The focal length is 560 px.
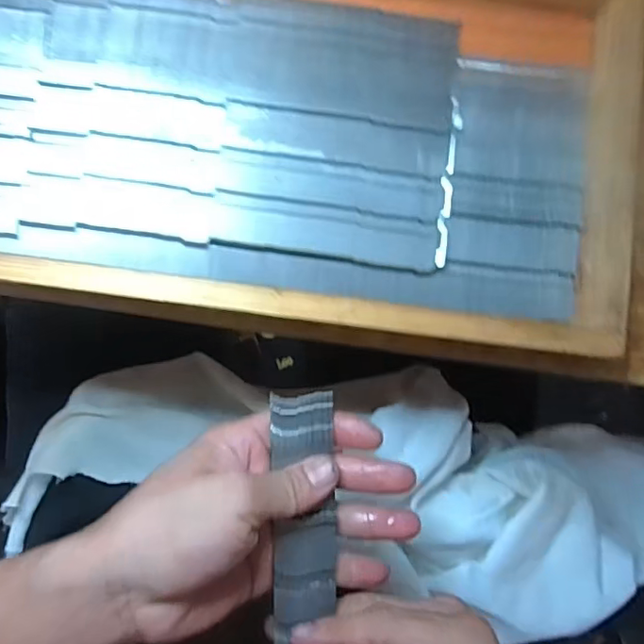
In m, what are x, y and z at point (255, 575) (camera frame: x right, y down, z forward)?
(-0.035, 0.126, 0.284)

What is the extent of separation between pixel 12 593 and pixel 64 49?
269 millimetres

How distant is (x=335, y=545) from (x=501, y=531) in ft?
0.55

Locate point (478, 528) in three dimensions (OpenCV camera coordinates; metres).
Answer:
(0.103, 0.140, 0.411)

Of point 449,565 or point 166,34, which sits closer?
point 166,34

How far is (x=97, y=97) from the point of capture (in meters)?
0.28

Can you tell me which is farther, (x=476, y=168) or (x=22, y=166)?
(x=476, y=168)

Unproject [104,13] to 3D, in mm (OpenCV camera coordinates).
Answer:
(-118, -167, 281)

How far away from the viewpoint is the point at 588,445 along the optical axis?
20.45 inches

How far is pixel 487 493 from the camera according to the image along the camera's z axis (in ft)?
1.41

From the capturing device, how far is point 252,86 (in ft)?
0.95

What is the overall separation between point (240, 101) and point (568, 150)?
177 millimetres

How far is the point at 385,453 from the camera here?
398 mm

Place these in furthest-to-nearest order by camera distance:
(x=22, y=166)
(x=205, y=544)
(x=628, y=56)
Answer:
(x=628, y=56), (x=22, y=166), (x=205, y=544)

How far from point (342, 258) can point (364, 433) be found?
92 mm

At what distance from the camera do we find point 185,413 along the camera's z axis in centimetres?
48.2

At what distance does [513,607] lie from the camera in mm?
412

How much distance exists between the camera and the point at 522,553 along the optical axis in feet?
1.37

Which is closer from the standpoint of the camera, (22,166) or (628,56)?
(22,166)

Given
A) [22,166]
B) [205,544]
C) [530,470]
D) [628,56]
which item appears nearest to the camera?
[205,544]

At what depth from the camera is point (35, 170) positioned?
268 mm

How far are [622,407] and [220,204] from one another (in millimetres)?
1067

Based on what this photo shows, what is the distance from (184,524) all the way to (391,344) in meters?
0.14
